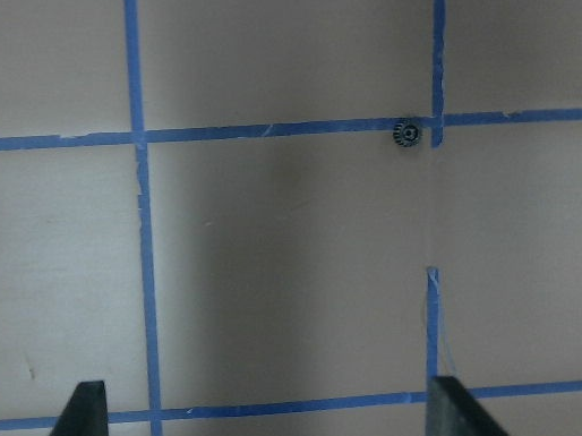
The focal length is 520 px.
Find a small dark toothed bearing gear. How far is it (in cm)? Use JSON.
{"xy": [407, 131], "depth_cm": 42.6}
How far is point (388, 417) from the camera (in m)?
0.464
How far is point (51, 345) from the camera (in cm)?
44.5
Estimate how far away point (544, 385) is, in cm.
46.5
